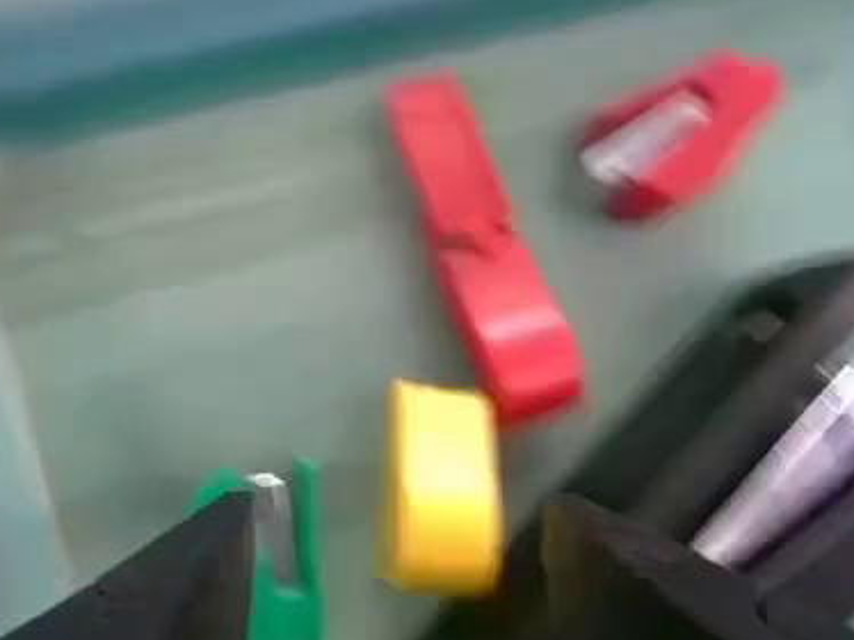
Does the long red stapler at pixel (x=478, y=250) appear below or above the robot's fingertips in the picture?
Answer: above
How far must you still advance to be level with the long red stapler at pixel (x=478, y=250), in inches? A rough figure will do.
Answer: 2
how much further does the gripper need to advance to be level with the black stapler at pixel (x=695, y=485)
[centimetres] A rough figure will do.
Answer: 2
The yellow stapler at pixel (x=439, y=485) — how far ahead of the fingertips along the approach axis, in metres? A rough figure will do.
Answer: 0.02
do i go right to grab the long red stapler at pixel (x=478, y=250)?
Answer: yes
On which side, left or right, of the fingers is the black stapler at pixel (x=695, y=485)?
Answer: right
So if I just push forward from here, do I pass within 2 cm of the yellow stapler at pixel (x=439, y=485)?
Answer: yes
